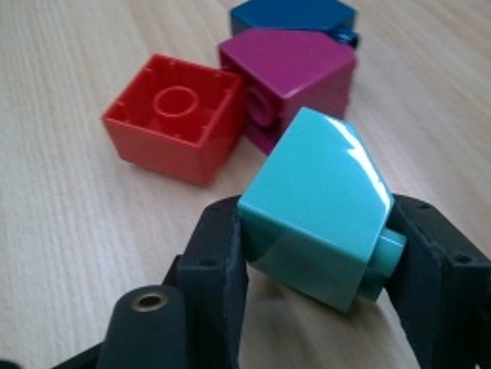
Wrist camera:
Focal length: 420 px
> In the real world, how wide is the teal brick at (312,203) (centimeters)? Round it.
roughly 3cm
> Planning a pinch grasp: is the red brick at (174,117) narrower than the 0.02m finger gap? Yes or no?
no
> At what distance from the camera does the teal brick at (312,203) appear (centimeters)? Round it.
roughly 8cm
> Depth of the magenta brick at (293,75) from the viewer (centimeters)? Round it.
roughly 12cm
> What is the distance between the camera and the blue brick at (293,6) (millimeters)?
roughly 136mm
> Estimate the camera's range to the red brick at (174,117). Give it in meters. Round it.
roughly 0.12m
